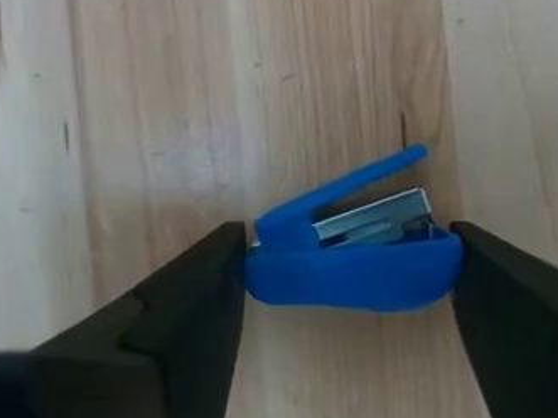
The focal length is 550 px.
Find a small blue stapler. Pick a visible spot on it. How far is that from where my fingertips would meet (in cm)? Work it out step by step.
Where the fingertips would meet: pixel (352, 245), depth: about 11.0 cm
Small blue stapler: pixel (349, 255), depth: about 9.8 cm
Forward = object depth - fingertip depth = 9.8 - 11.0 = -1.2 cm
Right of the fingertips: about -0.2 cm
Down from the fingertips: about 0.0 cm
Distance = sqrt(forward^2 + right^2 + down^2) = sqrt((-1.2)^2 + (-0.2)^2 + 0.0^2) = 1.2 cm
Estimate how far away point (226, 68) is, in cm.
11.3
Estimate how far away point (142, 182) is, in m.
0.114
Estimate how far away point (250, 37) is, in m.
0.112
